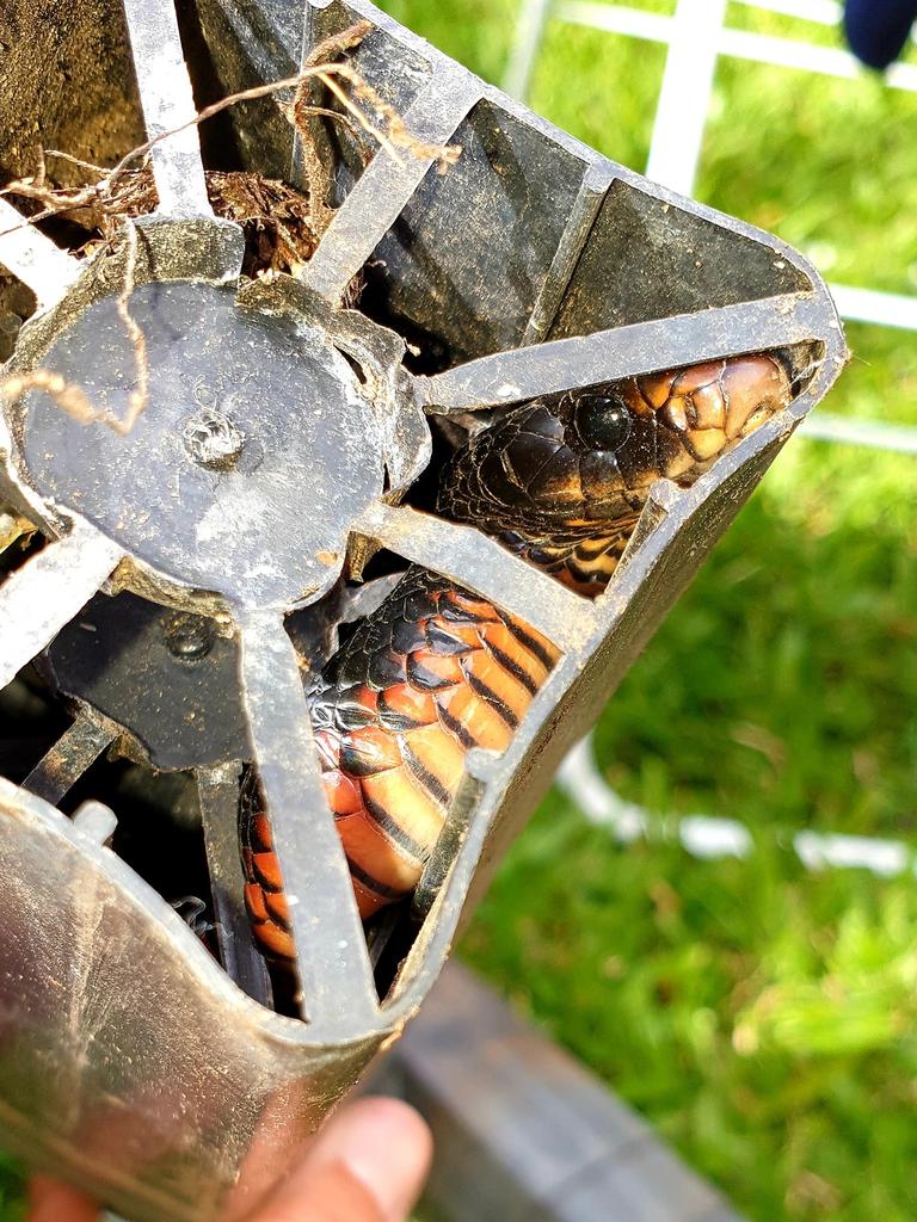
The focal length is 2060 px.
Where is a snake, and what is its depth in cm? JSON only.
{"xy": [474, 642], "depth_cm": 20.0}
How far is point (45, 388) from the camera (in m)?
0.184
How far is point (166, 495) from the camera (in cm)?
18.4
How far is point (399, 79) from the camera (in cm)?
19.6
